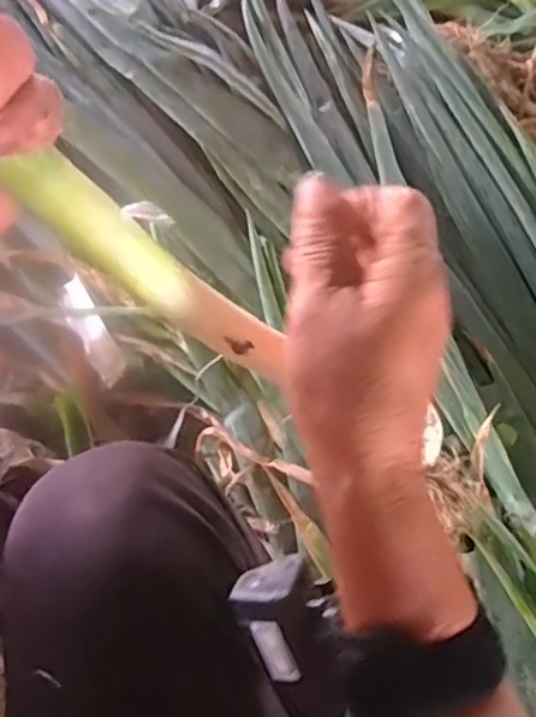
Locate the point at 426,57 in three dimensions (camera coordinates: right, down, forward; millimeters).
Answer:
(167, -320, 703)

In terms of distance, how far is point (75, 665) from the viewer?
299 millimetres

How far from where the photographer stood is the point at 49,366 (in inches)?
28.87

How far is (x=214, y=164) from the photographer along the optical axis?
648 mm

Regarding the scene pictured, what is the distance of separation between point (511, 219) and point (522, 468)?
24.8 centimetres

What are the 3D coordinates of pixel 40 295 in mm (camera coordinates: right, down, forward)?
(-241, -68, 716)

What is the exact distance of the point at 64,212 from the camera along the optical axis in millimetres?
220

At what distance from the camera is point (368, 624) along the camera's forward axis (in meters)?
0.232

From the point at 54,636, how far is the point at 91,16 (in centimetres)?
61.5

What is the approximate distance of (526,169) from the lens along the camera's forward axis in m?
0.679

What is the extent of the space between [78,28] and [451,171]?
41.1cm

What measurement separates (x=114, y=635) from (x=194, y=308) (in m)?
0.153

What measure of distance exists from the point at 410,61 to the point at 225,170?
239 mm

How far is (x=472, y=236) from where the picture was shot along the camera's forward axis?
694 mm

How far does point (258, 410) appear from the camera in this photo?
65.3 centimetres

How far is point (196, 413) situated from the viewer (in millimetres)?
713

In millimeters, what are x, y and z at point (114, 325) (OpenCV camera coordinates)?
(-154, -34, 678)
